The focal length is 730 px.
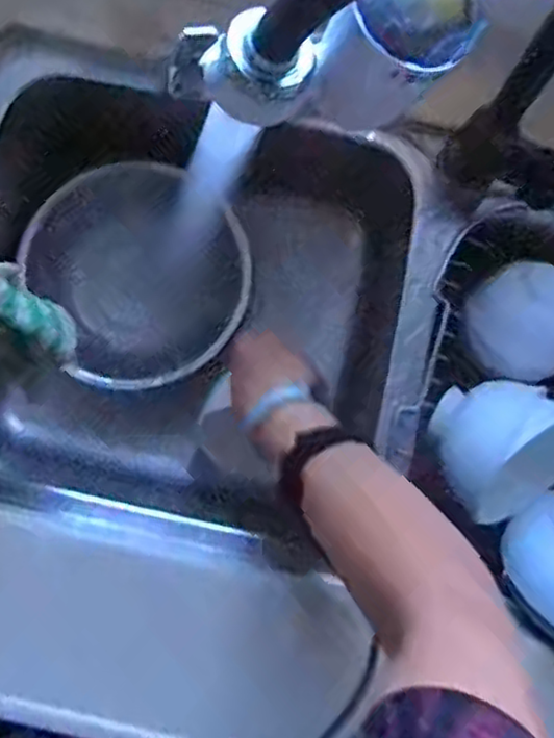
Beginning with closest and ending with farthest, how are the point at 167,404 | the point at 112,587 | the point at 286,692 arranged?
the point at 286,692
the point at 112,587
the point at 167,404

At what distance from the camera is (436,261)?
61.6 cm

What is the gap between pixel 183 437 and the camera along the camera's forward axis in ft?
2.462

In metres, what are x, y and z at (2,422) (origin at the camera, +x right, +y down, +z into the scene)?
(-0.278, 0.048, 0.757)

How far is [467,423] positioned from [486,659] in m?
0.275

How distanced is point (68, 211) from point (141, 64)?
17.2 centimetres

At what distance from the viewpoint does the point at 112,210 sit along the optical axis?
2.364 feet

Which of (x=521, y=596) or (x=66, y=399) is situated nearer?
(x=521, y=596)

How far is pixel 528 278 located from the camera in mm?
647

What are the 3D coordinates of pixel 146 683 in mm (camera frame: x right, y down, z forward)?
(-92, 215, 556)

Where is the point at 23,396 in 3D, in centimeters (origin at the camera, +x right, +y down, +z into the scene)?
(-25.9, 2.2, 76.0)

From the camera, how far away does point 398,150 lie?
625mm

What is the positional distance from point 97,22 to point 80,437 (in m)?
0.406

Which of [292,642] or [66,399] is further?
[66,399]

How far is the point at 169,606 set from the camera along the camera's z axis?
0.574 metres

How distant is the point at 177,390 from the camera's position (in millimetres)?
759

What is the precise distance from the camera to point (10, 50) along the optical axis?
609 mm

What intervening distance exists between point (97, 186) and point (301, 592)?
42.7 cm

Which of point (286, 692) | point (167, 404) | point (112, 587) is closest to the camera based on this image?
point (286, 692)

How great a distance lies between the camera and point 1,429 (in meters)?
0.756

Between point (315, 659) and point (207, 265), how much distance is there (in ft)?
1.189

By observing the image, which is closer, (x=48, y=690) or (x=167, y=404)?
(x=48, y=690)

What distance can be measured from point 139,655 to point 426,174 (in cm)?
44.7
